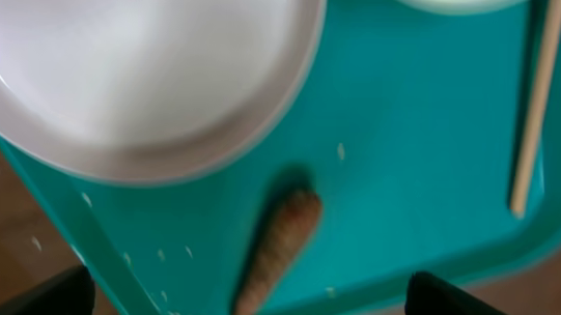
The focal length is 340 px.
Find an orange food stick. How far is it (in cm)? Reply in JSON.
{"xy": [295, 220], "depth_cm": 19.8}
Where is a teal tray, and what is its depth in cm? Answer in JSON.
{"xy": [414, 94], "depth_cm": 18.6}
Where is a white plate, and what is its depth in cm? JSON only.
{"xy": [131, 74], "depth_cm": 17.0}
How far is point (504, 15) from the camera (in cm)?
17.0
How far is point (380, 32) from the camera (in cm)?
17.3
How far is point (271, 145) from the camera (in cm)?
19.7
